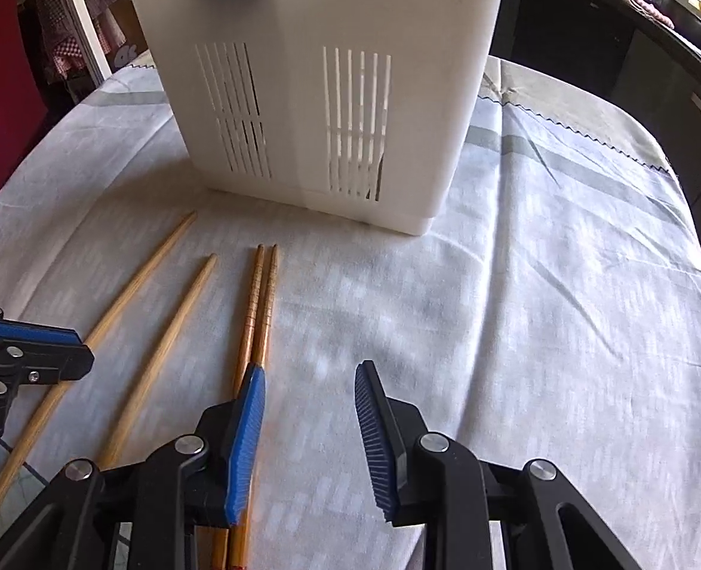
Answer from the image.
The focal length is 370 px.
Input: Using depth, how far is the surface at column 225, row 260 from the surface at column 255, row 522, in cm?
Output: around 12.3cm
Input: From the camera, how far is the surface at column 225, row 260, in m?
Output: around 0.175m
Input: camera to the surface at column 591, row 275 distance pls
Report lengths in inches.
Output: around 7.0in
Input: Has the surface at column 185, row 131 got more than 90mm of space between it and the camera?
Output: yes
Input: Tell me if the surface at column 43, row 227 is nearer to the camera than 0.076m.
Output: no
